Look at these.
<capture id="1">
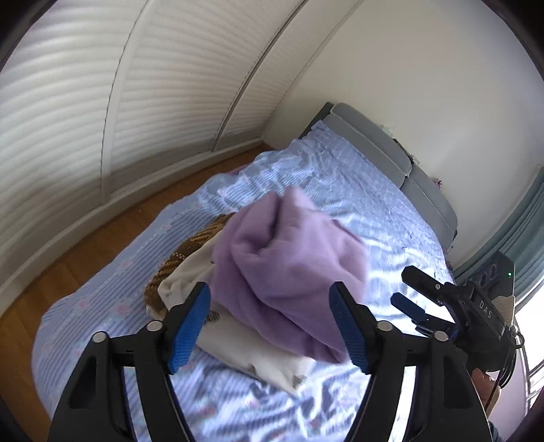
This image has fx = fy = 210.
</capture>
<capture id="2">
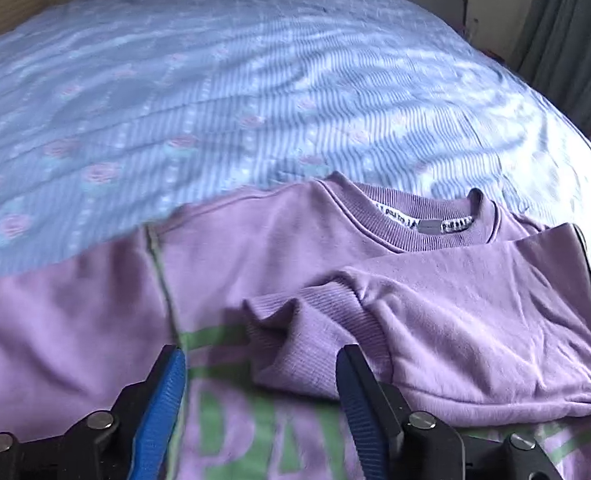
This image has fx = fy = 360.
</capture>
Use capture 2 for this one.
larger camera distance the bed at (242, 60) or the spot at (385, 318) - The bed at (242, 60)
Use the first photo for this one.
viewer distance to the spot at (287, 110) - 188.4 cm
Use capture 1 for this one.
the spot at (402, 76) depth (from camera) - 129.7 cm
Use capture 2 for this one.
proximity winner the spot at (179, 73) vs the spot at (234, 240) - The spot at (234, 240)
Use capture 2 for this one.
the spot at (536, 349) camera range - 19.7 cm
